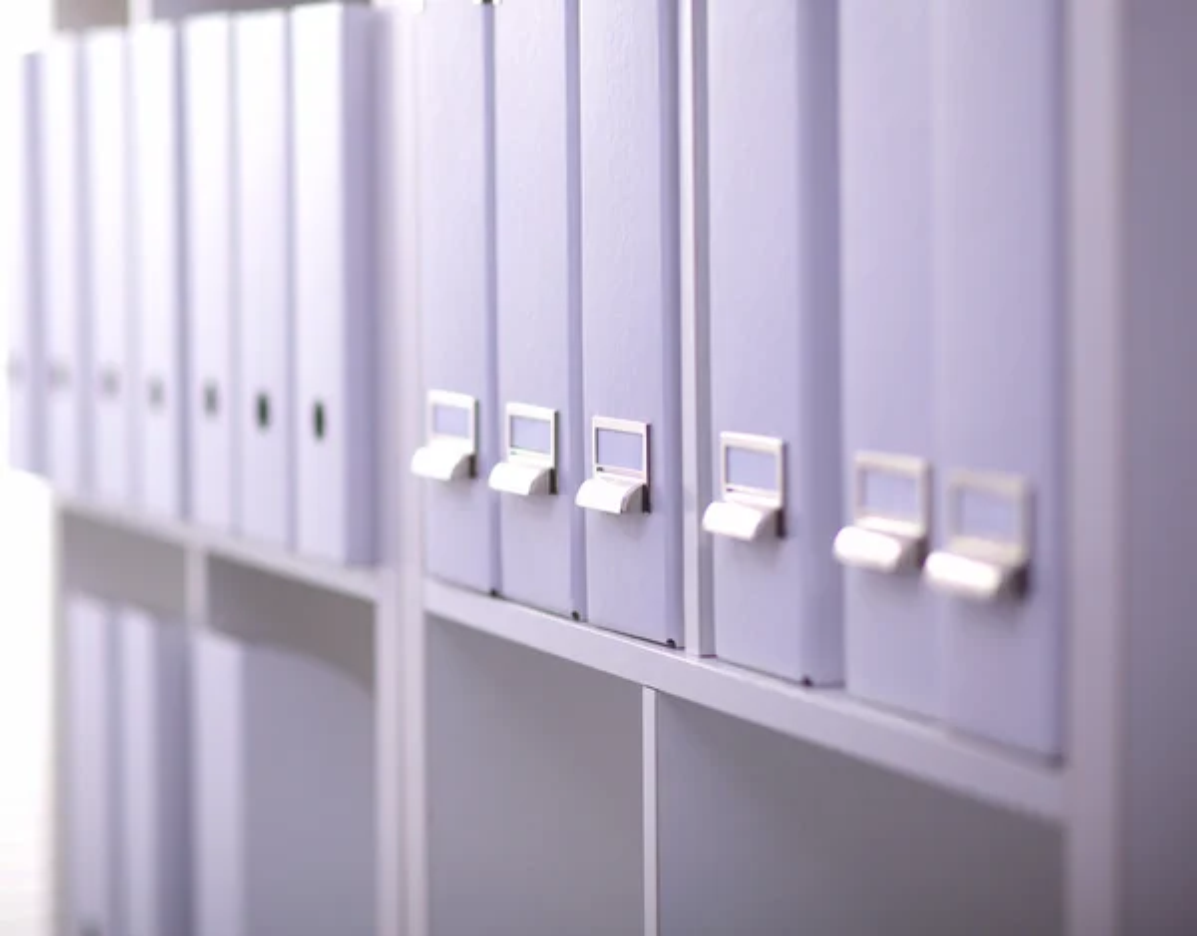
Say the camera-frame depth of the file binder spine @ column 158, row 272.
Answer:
163.1cm.
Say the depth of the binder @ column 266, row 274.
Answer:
149.6cm.
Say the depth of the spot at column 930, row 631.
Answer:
107.0cm.
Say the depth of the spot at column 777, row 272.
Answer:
112.0cm.
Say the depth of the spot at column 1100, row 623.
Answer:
99.3cm.
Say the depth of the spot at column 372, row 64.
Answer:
141.9cm.
